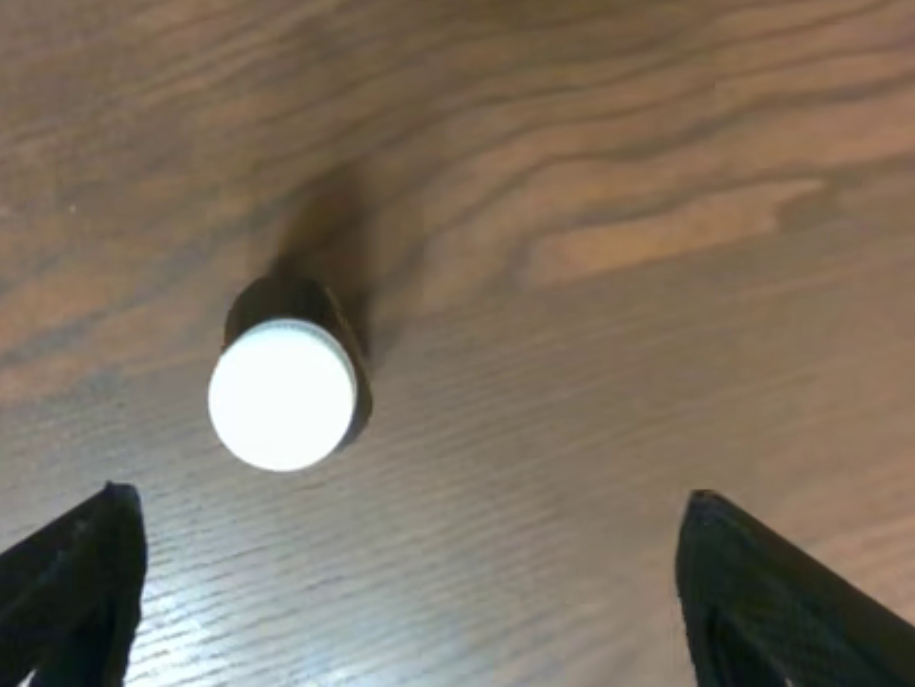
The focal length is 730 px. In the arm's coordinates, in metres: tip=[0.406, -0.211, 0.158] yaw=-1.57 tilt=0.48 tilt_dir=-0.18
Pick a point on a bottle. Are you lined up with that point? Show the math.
Bottle: pixel (285, 389)
Going straight down, the gripper lands at: (367, 396)
Offset right in the picture ≈ -0.020 m
Offset up in the picture ≈ 0.015 m
Picture right, in the arm's axes = (cos(yaw), sin(yaw)) = (cos(-1.57), sin(-1.57)) = (0.001, -1.000)
Picture up, in the arm's axes = (-sin(yaw), cos(yaw)) = (1.000, 0.001)
Move = offset right × picture right + offset up × picture up = -0.020 × (0.001, -1.000) + 0.015 × (1.000, 0.001) = (0.015, 0.020) m
New position = tip + move = (0.406, -0.211) + (0.015, 0.020) = (0.421, -0.191) m
Distance to move = √(0.015² + 0.020²) = 0.025 m
Lined up (within 0.02 m)? 0.025 ≥ 0.02, so no
